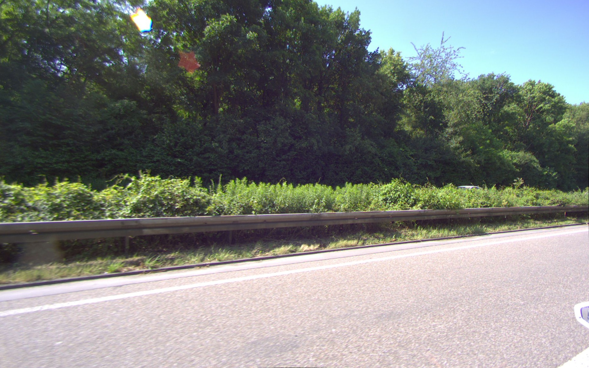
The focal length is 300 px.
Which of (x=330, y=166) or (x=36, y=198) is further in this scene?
(x=330, y=166)

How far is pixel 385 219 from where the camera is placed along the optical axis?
943cm

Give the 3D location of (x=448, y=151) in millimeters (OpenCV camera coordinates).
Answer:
(18518, -4045, 36815)

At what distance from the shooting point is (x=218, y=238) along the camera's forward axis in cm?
711

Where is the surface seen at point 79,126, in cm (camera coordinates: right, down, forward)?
(-1348, -356, 1877)

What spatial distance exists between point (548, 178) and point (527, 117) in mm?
12988

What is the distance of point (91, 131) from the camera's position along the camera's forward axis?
1969cm

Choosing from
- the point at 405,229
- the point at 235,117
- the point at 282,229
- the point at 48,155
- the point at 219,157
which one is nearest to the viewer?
the point at 282,229

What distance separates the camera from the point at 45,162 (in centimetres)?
1762

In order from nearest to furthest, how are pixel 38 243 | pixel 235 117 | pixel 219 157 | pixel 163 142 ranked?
pixel 38 243
pixel 163 142
pixel 219 157
pixel 235 117

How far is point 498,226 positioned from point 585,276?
6.33m

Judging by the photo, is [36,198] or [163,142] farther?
[163,142]

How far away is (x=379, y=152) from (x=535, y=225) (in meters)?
20.4

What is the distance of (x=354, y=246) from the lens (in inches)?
286

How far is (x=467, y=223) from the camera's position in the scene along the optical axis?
430 inches

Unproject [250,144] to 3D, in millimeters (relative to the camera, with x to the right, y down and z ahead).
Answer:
(-3786, -3318, 24845)

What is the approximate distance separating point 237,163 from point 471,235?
18.2 metres

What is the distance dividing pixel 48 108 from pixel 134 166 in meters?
6.05

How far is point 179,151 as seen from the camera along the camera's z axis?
73.7ft

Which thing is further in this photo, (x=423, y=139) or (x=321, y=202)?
(x=423, y=139)

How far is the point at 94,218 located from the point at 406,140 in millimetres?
38522

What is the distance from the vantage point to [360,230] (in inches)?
333

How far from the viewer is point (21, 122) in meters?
18.1
